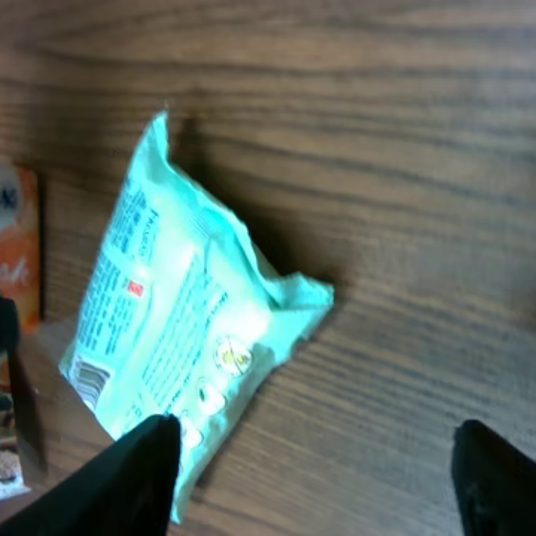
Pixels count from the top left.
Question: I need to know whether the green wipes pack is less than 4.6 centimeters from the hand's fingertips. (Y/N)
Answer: N.

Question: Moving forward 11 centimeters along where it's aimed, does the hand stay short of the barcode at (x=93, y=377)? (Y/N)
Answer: N.

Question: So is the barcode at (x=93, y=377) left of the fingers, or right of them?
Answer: left

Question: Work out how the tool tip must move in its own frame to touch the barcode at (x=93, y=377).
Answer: Left: 8.3 centimeters, down: 3.8 centimeters and forward: 7.0 centimeters.

